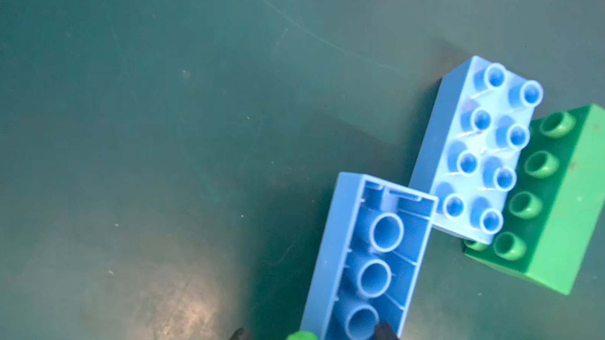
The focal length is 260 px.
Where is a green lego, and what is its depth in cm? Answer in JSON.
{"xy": [574, 152], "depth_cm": 9.4}
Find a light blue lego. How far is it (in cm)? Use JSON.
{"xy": [487, 100], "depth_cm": 10.1}
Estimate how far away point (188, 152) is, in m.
0.109
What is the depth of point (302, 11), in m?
0.113
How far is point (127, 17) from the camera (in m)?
0.105
